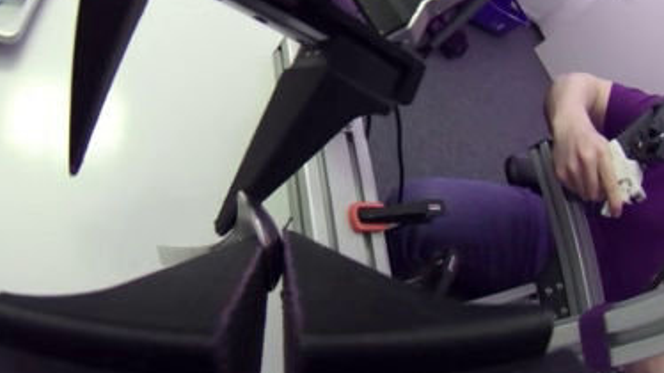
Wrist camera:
Is the point at [300, 9] further back in the scene than the point at [490, 77]? Answer yes or no. -> No
For the point at [439, 25] and the point at [519, 84], whose distance to the camera is larger? -> point at [519, 84]
What's the range from the camera to the point at [512, 71]? In m, please. Leave out the unit. -> 2.6
How far is the point at [439, 25] away from the point at [512, 71]? In m, please. Leave out the unit. -> 0.9
Could you tell me how far apart the point at [490, 77] and the point at [300, 9] really are? In m, please. Leave out the unit. -> 2.5
What is the distance between the point at [519, 84] and the point at [279, 139], measured point to point? In m, please. Leave out the unit. -> 2.9
Check whether the distance from the camera to the point at [279, 139] exceeds 0.08m. Answer yes or no. -> Yes
